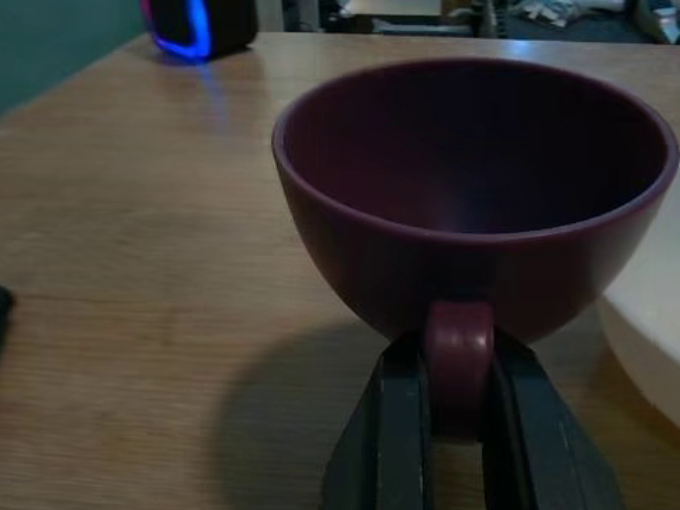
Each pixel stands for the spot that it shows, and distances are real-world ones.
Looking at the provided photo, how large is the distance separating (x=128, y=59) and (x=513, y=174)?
1.486ft

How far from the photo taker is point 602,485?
6.7 centimetres

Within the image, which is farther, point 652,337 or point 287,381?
point 287,381

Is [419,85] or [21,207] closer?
[419,85]

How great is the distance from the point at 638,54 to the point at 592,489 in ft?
1.768

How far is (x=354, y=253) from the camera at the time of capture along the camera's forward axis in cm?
11.0

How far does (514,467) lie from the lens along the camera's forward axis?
0.070 m

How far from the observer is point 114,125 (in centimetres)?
40.9

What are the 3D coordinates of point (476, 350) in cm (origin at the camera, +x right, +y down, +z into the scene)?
(2.2, 1.5, 9.1)

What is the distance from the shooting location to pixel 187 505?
6.45 inches

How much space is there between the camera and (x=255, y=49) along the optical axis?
1.773 feet

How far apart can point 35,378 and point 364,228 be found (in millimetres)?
164

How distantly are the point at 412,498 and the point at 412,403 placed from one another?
0.016m

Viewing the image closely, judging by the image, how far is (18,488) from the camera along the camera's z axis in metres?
0.173

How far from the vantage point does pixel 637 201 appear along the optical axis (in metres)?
0.102

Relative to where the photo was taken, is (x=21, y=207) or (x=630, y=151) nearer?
(x=630, y=151)

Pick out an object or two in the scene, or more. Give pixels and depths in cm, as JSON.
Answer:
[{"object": "cup", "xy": [475, 188], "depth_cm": 18.1}]

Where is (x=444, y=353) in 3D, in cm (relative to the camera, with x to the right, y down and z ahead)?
(1.7, 1.6, 9.2)
